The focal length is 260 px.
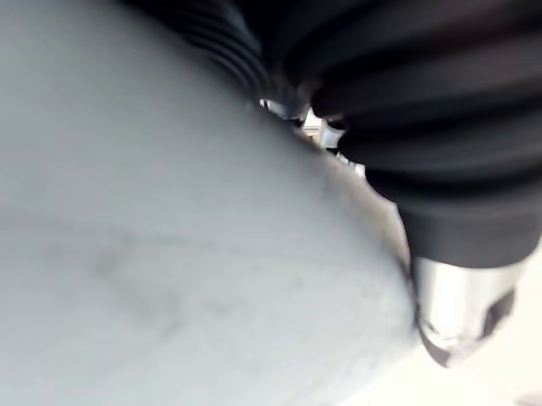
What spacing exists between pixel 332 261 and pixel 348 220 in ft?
0.041

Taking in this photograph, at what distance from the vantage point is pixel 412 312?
92mm

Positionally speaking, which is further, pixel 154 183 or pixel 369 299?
pixel 369 299

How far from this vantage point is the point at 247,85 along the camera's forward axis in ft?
0.238

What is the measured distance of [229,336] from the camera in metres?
0.052

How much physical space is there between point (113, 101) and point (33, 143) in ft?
0.042

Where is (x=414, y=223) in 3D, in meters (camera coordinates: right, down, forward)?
(0.037, 0.004, 0.070)

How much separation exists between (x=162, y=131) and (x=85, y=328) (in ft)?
0.111

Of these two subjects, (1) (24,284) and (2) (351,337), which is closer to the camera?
(1) (24,284)

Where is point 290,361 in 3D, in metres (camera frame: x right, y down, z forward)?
(0.003, 0.037, 0.062)

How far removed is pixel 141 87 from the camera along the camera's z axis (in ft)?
0.145

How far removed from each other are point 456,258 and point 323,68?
0.060m

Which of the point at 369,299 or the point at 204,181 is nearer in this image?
the point at 204,181

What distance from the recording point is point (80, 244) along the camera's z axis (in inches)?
1.52

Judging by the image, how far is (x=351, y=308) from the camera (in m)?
0.072

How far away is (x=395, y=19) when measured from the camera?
4.2cm

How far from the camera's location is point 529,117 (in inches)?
1.76

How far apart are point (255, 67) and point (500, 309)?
4.04 inches

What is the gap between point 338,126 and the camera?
0.228ft

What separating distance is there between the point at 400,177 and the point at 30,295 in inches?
2.86

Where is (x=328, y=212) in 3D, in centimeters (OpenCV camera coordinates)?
(1.3, 0.1, 6.6)
